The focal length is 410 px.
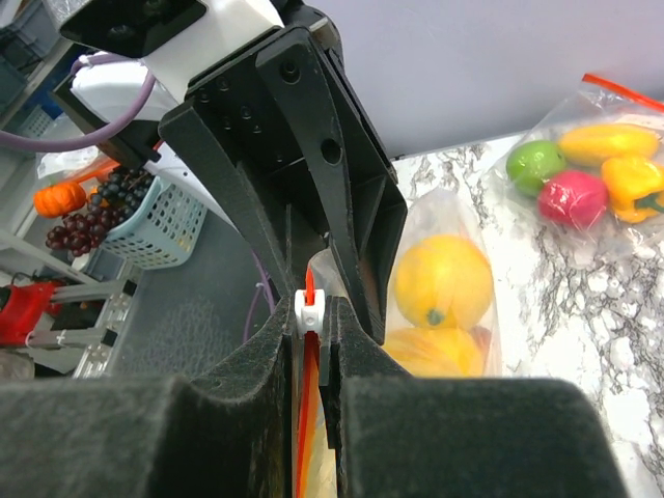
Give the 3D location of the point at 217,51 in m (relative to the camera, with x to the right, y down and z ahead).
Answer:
(-0.049, -0.084, 0.170)

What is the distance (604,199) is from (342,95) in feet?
1.55

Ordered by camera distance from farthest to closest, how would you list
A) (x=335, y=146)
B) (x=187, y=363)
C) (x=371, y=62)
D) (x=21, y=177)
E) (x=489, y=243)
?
1. (x=21, y=177)
2. (x=187, y=363)
3. (x=371, y=62)
4. (x=489, y=243)
5. (x=335, y=146)

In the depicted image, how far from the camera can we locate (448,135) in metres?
0.76

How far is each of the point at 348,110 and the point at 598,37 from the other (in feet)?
1.96

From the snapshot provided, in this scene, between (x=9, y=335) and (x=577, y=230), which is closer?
(x=577, y=230)

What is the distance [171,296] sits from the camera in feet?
2.75

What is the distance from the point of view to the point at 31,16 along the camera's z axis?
1891 millimetres

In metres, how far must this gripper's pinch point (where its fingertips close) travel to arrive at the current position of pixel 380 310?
0.04

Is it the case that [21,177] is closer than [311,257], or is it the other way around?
[311,257]

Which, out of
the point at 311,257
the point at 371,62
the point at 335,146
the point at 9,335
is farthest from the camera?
the point at 9,335

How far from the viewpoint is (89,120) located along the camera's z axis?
16.89 inches

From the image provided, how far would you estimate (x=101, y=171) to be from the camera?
75.2 centimetres

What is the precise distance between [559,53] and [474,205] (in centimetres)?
25.3

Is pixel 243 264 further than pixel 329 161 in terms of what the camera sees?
Yes

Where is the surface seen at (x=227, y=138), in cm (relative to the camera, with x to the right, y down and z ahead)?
(-4.6, -4.9, 17.7)

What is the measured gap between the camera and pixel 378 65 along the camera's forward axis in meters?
0.66

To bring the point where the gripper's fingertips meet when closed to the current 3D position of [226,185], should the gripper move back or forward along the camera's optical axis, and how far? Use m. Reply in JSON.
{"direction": "forward", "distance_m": 0.027}

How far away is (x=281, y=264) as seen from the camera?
0.17 meters

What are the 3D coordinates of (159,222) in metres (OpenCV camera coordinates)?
(-0.336, -0.055, 0.784)

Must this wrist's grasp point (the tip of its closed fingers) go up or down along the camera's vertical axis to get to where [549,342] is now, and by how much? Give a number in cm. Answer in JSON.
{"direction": "down", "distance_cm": 9.5}

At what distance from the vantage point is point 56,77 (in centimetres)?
194.7

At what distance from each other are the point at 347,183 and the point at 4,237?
2078 mm

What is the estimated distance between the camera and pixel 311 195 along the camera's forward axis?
209 millimetres

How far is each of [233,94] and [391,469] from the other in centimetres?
16.9

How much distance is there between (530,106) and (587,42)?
122 millimetres

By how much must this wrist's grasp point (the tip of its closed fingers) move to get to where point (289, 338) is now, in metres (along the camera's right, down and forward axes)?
(-0.004, 0.003, -0.048)
